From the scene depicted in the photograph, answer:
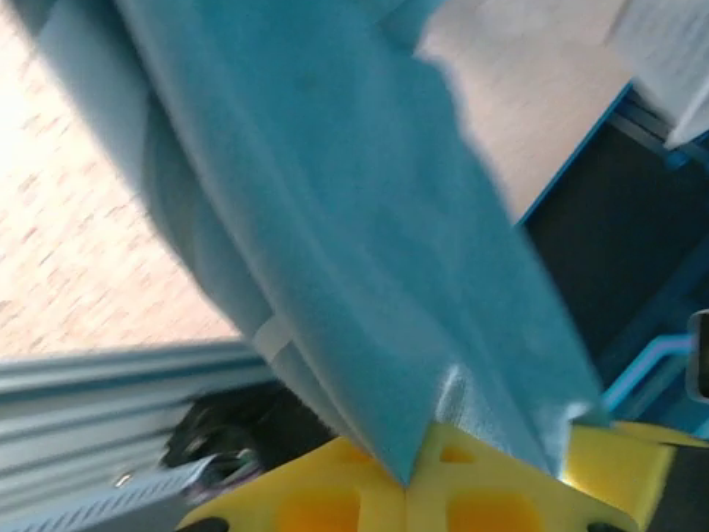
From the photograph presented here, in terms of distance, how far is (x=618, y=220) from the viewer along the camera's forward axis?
65.0 centimetres

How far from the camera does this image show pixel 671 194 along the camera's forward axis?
0.622 metres

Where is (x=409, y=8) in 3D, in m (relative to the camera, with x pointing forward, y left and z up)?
(0.259, -0.026, 0.120)

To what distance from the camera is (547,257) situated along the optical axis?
0.690 m

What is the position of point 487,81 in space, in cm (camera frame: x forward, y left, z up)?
(39.4, -9.4, 13.1)

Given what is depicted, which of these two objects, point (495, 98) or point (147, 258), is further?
point (495, 98)

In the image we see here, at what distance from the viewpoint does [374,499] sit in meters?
0.069

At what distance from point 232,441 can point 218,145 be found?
418 mm

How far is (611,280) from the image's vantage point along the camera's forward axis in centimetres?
65.1

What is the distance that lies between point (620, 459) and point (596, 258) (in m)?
0.510

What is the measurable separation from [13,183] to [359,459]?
18.9 centimetres

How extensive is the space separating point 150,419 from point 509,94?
1.137 feet

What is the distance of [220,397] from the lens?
0.428 meters

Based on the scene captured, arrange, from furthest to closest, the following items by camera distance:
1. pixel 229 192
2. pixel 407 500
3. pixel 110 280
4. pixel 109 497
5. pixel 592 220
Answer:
pixel 592 220
pixel 109 497
pixel 110 280
pixel 229 192
pixel 407 500

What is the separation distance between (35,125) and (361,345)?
0.569 ft

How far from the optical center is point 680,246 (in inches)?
24.25

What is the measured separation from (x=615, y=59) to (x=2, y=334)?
545 millimetres

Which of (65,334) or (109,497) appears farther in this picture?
(109,497)

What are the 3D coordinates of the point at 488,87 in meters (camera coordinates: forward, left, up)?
(0.400, -0.097, 0.129)

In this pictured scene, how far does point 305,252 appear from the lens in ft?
0.283

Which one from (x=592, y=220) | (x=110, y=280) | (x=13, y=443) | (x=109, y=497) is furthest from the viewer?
(x=592, y=220)

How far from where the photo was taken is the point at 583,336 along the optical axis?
665 millimetres

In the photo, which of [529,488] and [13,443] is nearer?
[529,488]
